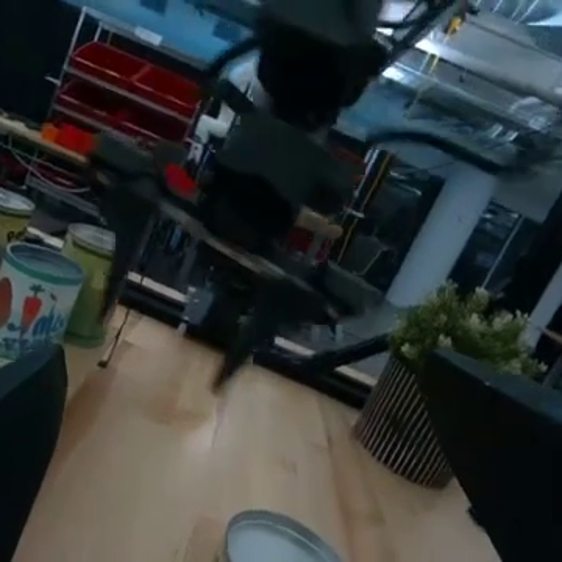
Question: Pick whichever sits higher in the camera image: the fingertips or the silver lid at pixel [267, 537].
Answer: the fingertips

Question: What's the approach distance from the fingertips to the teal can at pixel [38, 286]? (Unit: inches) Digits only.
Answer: 10.0

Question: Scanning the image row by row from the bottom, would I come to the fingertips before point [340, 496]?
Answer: no

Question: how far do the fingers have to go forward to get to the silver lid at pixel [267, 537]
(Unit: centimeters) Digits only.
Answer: 9.9

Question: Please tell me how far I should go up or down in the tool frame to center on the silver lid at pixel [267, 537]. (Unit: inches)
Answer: down: 6.0

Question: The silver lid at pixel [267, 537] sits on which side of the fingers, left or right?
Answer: right

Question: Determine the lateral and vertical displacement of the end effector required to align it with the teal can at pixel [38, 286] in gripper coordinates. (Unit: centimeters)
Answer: left: 13.6 and down: 7.3

